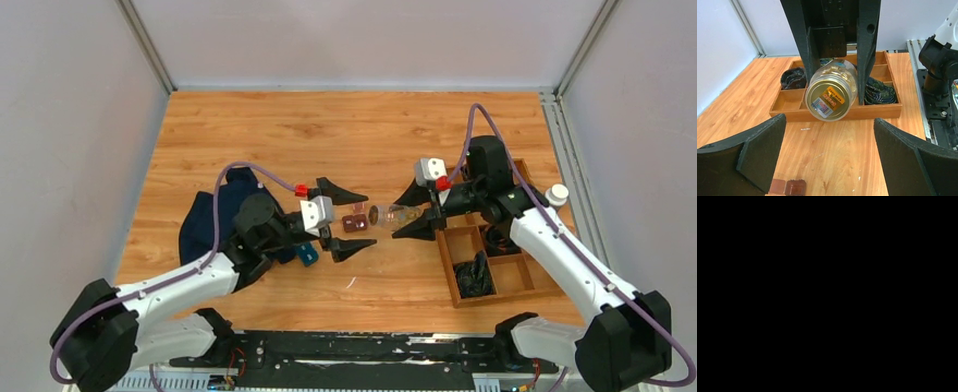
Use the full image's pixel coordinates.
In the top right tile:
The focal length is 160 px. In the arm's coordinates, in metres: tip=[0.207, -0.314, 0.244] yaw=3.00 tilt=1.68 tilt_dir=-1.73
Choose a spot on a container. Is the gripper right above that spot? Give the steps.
Container: at (788, 188)
Going straight down, the gripper lands at: (829, 119)
Gap right in the picture ≈ -0.124 m
Gap up in the picture ≈ 0.009 m (measured parallel to the ground, though from here the point appears below the landing spot)
Picture right, in the arm's axes = (cos(yaw), sin(yaw)) = (cos(3.00), sin(3.00)) = (-0.990, 0.141)
Picture up, in the arm's axes = (-sin(yaw), cos(yaw)) = (-0.141, -0.990)
Move = gap right × picture right + gap up × picture up = -0.124 × (-0.990, 0.141) + 0.009 × (-0.141, -0.990) = (0.121, -0.026) m
New position = tip + move = (0.207, -0.314) + (0.121, -0.026) = (0.328, -0.340) m
Distance to move = √(0.121² + (-0.026)²) = 0.124 m
Lined up (within 0.02 m)? 0.124 ≥ 0.02, so no
